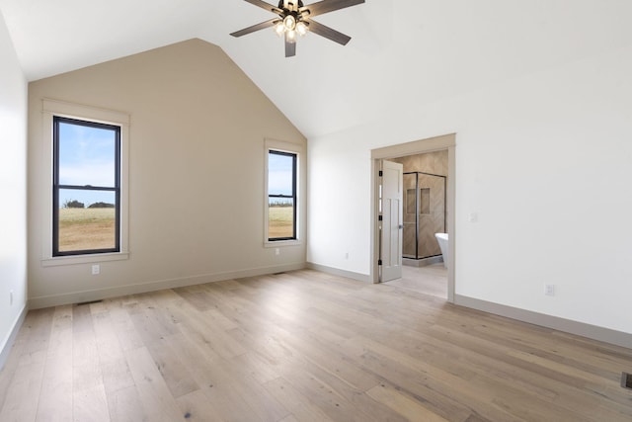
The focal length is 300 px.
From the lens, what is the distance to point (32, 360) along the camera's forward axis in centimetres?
238

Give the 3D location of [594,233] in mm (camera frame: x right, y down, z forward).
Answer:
(2654, 216, 2844)

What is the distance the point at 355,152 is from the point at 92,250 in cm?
415

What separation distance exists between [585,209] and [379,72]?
9.06 feet

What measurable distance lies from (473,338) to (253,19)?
4.47 meters

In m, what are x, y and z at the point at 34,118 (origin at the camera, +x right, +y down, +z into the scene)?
(-3.31, -1.09, 3.51)

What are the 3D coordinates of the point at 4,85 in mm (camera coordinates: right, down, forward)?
(-2453, -987, 2354)

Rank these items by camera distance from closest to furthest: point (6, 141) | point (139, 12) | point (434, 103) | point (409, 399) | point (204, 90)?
point (409, 399) → point (6, 141) → point (139, 12) → point (434, 103) → point (204, 90)

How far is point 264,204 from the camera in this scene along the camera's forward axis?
5.48 metres

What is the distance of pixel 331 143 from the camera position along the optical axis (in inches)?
221

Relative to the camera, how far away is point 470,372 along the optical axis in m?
2.23

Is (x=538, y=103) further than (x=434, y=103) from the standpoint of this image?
No

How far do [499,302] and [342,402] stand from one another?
2.53 m

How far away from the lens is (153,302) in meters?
3.83

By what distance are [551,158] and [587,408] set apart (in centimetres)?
229

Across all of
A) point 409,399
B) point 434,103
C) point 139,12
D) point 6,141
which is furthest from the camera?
point 434,103

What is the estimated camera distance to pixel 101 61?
152 inches

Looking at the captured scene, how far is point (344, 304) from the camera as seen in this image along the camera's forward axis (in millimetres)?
3797

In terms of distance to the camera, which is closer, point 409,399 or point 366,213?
point 409,399

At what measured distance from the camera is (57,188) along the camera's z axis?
12.2 ft

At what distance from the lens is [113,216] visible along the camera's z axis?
415 cm

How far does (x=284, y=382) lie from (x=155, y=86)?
4.31 metres

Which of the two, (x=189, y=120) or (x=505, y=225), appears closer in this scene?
(x=505, y=225)
